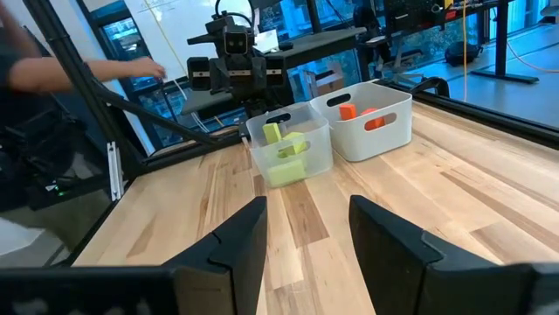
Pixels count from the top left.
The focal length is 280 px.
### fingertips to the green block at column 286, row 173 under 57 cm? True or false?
true

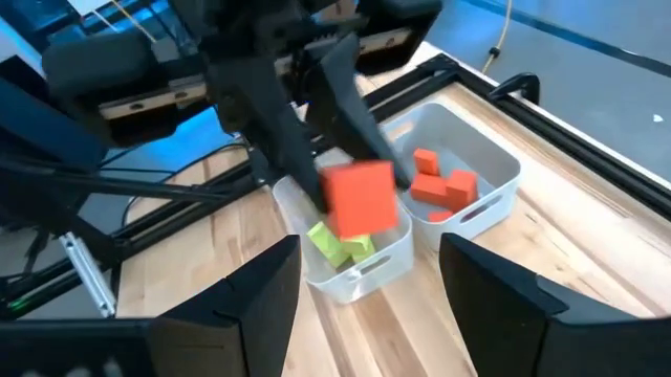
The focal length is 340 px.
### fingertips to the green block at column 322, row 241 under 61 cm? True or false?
true

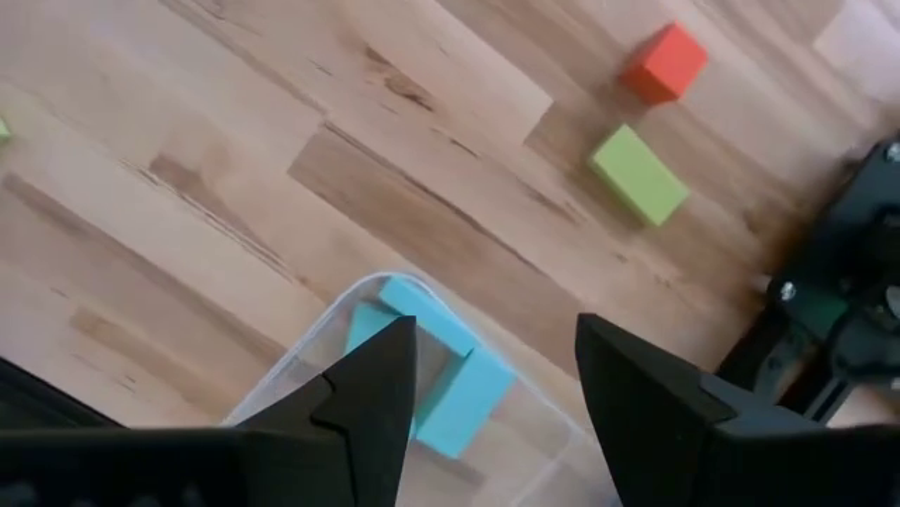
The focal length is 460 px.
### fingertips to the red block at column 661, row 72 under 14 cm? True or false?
false

